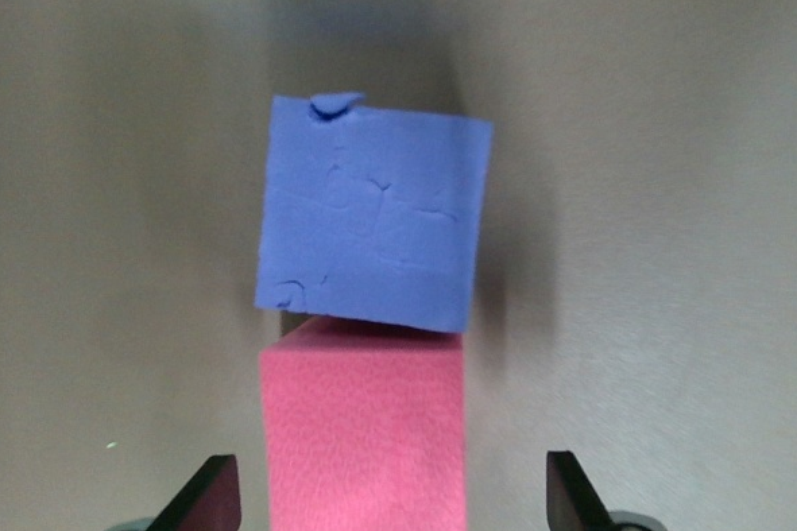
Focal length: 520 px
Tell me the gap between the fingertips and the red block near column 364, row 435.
2.1 cm, roughly.
